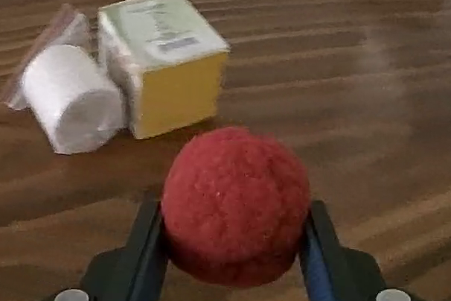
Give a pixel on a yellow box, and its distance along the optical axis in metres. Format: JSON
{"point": [171, 71], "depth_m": 0.195}
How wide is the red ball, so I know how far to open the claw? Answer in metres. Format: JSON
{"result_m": 0.034}
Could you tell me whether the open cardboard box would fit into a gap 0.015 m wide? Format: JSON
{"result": null}
